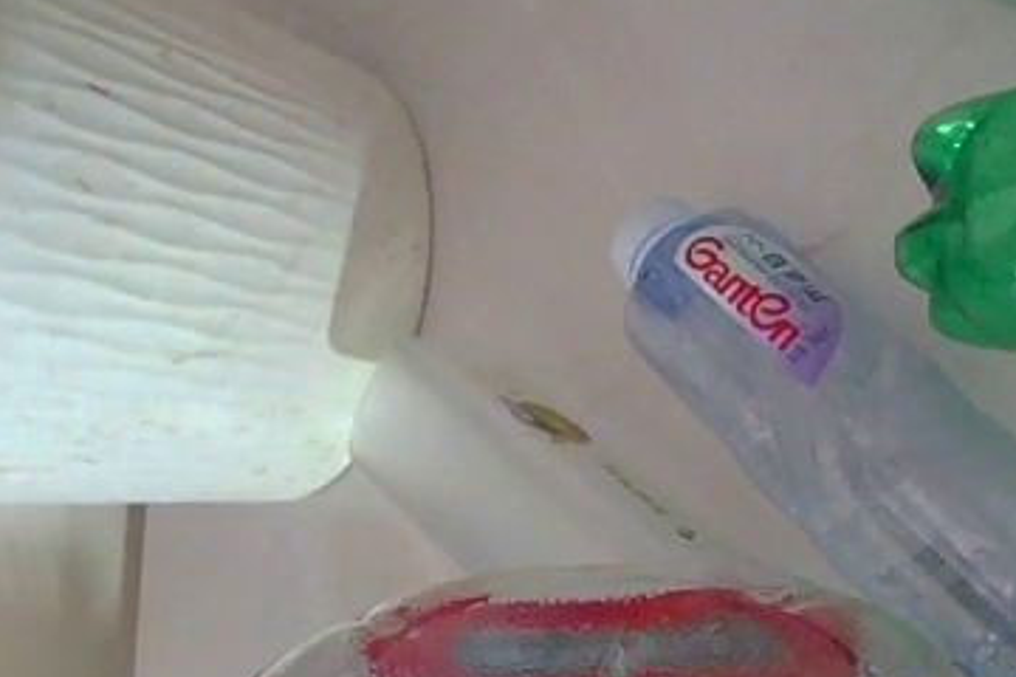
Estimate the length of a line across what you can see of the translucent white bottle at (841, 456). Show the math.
Actual size ≈ 5.2 cm
Edges: (787, 511), (933, 365)
Size in pixels = sqrt((933 - 787)^2 + (511 - 365)^2) = 206 px
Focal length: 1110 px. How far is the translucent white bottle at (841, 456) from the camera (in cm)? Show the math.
Depth = focal length * actual size / size in pixels = 1110 * 5.2 / 206 = 28.0 cm
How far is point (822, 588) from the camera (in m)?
0.33
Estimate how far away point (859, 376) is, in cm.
27.6
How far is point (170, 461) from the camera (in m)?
0.44
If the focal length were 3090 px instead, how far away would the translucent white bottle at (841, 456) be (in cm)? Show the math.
Depth = focal length * actual size / size in pixels = 3090 * 5.2 / 206 = 78.0 cm
